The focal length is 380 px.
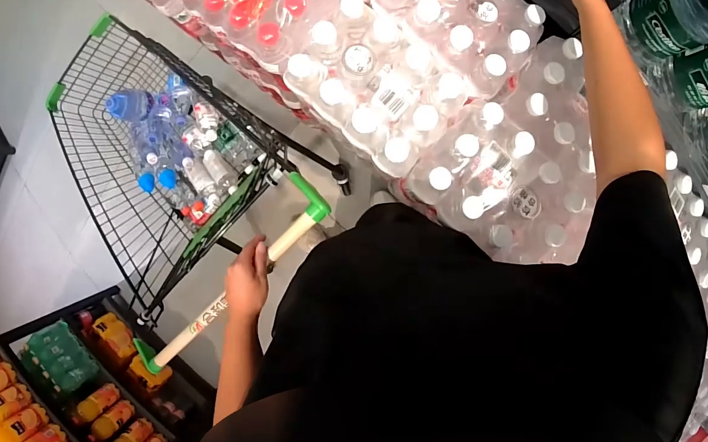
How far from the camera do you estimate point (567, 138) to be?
0.471 m

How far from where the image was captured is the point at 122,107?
2.921 ft

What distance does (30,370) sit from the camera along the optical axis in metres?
0.955

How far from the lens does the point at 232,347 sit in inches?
20.82

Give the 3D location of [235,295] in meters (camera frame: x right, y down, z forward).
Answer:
(-0.186, 0.122, 0.569)

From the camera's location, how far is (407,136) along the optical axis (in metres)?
0.479

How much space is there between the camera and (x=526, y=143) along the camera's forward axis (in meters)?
0.476

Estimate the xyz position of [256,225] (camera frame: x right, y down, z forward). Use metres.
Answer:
(-0.398, 0.020, 1.504)

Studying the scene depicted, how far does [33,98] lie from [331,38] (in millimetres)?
2273

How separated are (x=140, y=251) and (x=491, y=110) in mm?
877

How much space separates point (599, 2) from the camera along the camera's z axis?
327 mm

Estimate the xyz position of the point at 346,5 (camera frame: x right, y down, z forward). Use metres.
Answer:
(-0.004, -0.306, 0.472)

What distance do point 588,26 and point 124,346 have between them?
6.390 feet

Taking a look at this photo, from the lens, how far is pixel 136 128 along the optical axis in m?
0.992

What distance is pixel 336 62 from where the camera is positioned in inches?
21.26

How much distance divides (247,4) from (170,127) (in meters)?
0.646

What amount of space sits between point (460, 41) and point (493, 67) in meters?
0.060
